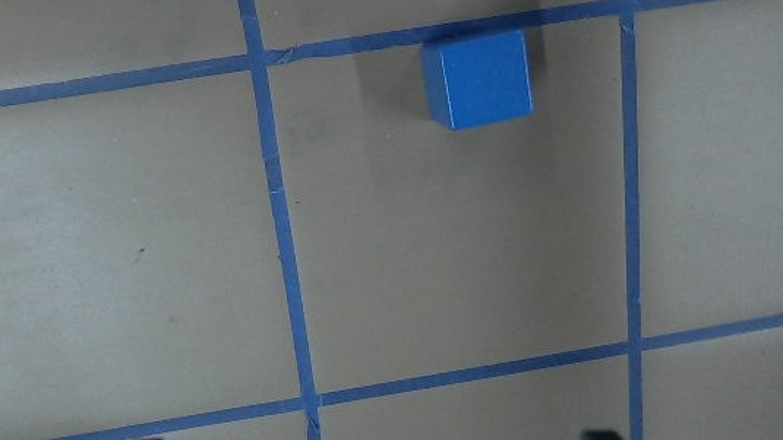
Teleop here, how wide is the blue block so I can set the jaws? about 5.9 centimeters
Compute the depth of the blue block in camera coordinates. about 38.2 centimeters
